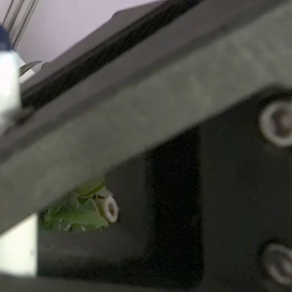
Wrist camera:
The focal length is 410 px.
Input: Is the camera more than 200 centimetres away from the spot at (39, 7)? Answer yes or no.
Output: no
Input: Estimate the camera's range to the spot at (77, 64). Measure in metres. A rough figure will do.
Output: It's roughly 0.08 metres from the lens.
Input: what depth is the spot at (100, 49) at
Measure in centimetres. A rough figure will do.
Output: Approximately 8 centimetres.
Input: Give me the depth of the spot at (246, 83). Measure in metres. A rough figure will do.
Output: 0.06 metres.
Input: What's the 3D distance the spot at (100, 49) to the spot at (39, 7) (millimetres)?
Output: 657 millimetres or so.
